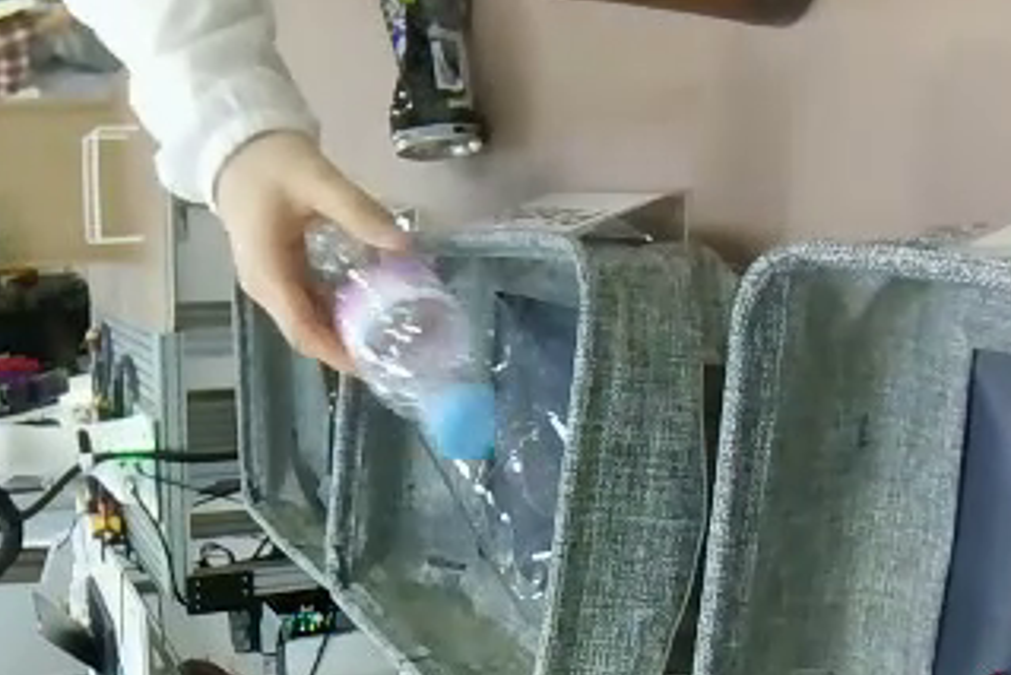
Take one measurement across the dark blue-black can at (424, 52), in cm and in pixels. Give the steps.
Real span ≈ 4.6 cm
Edge pixels: (395, 55), (471, 48)
Span in pixels = sqrt((471 - 395)^2 + (55 - 48)^2) = 76 px
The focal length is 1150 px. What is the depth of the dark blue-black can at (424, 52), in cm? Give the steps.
Depth = focal length * real span / span in pixels = 1150 * 4.6 / 76 = 69.6 cm
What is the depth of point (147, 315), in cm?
226.8
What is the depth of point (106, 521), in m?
2.543
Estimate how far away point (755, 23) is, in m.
0.444
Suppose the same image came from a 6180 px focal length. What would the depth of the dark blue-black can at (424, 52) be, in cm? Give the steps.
Depth = focal length * real span / span in pixels = 6180 * 4.6 / 76 = 374.1 cm
